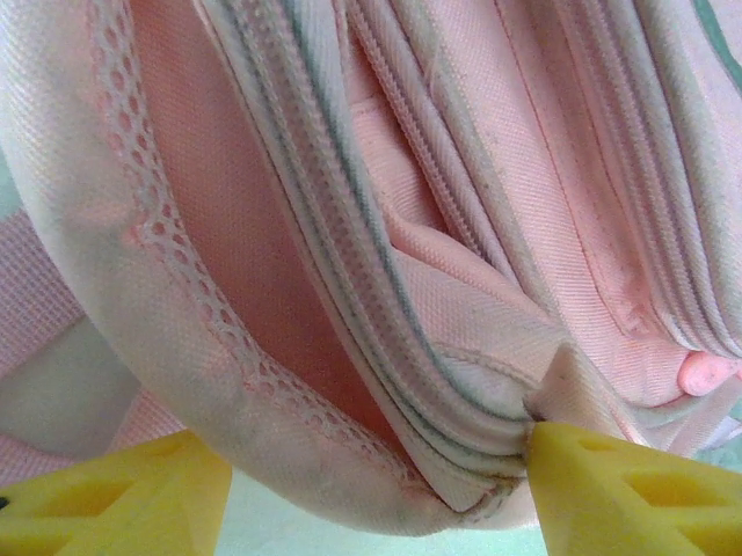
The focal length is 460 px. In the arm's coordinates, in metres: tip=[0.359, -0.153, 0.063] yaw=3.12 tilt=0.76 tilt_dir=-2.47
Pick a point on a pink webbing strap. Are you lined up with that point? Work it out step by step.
Pink webbing strap: pixel (39, 307)
Spot straight below the gripper: (379, 446)
Error right in the picture ≈ -0.057 m
Error up in the picture ≈ 0.030 m
Picture right, in the arm's axes = (cos(yaw), sin(yaw)) = (cos(3.12), sin(3.12)) = (-1.000, 0.022)
Picture up, in the arm's axes = (-sin(yaw), cos(yaw)) = (-0.022, -1.000)
Move = error right × picture right + error up × picture up = -0.057 × (-1.000, 0.022) + 0.030 × (-0.022, -1.000) = (0.056, -0.031) m
Target = tip + move = (0.359, -0.153) + (0.056, -0.031) = (0.415, -0.184) m
Distance to move = √(0.056² + (-0.031)²) = 0.064 m
Lined up (within 0.02 m)? 0.064 ≥ 0.02, so no
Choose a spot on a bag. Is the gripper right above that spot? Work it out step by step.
Bag: pixel (377, 236)
Spot straight below the gripper: (379, 446)
Error right in the picture ≈ -0.007 m
Error up in the picture ≈ 0.042 m
Picture right, in the arm's axes = (cos(yaw), sin(yaw)) = (cos(3.12), sin(3.12)) = (-1.000, 0.022)
Picture up, in the arm's axes = (-sin(yaw), cos(yaw)) = (-0.022, -1.000)
Move = error right × picture right + error up × picture up = -0.007 × (-1.000, 0.022) + 0.042 × (-0.022, -1.000) = (0.006, -0.042) m
Target = tip + move = (0.359, -0.153) + (0.006, -0.042) = (0.365, -0.195) m
Distance to move = √(0.006² + (-0.042)²) = 0.042 m
Lined up (within 0.02 m)? 0.042 ≥ 0.02, so no
